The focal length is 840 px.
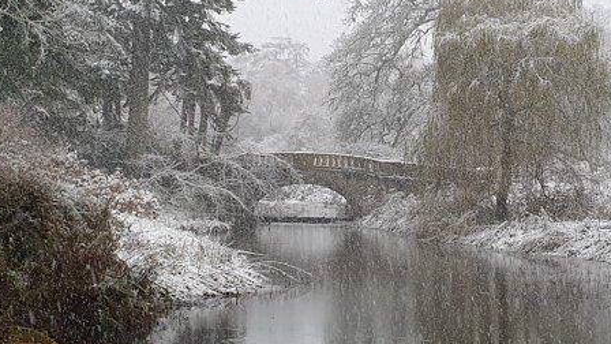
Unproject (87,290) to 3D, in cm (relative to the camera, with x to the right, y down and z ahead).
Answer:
(-241, 132, 981)

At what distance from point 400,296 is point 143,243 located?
4117 millimetres

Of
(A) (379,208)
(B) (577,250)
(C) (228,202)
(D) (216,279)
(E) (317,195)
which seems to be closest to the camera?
(D) (216,279)

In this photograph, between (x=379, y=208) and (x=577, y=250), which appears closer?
(x=577, y=250)

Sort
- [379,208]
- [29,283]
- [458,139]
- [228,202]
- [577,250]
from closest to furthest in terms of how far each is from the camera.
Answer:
[29,283] < [577,250] < [458,139] < [228,202] < [379,208]

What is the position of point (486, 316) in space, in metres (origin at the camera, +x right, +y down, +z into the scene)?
(2.51, 2.00, 11.48)

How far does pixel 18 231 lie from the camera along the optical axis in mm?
9674

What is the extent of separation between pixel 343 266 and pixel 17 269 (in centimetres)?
1018

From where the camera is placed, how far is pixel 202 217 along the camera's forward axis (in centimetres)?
2585

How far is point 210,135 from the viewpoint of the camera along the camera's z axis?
2951 cm

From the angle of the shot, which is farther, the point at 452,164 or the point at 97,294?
the point at 452,164

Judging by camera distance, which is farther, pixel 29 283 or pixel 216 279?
pixel 216 279

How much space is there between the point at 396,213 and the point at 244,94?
7.01 meters

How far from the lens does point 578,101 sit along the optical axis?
21.5 meters

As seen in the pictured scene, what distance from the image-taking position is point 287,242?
25.8m

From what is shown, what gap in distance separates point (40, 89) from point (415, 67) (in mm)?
13441

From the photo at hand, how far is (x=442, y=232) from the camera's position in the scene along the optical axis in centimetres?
2432

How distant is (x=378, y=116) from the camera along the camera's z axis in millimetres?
32933

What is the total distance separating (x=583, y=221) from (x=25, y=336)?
1506 centimetres

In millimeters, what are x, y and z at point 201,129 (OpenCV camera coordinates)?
(-3477, -1455, 29350)

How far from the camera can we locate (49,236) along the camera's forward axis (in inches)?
383

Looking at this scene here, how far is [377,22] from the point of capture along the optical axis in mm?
32309

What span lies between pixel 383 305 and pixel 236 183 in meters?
16.8
